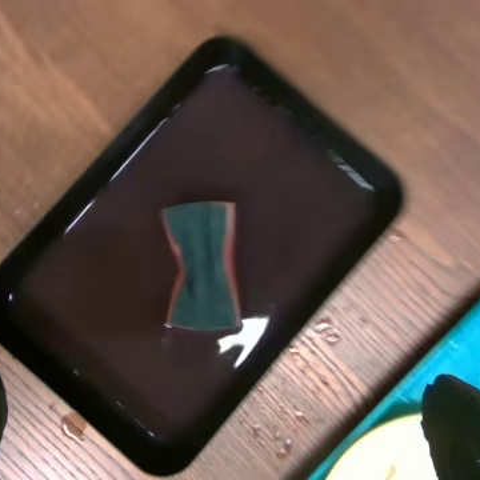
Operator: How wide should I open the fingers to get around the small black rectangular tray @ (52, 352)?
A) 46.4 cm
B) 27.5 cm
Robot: B
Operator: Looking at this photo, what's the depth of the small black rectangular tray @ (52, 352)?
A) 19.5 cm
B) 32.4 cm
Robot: B
